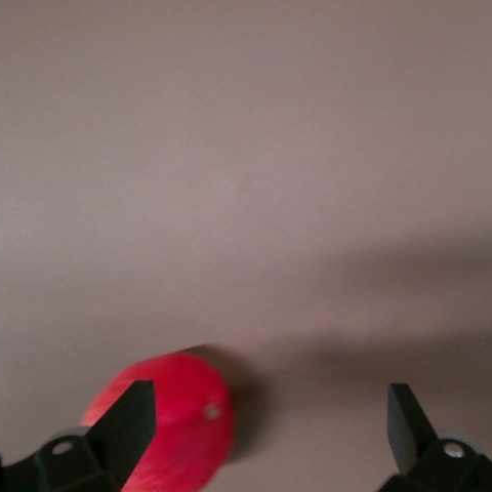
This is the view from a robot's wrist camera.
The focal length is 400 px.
The red fruit, left or right of the fingertips, and how much? Give it in cm. Number only. Positive means right. -4
Based on the hand-eye camera, up or down to aim at the red fruit? down
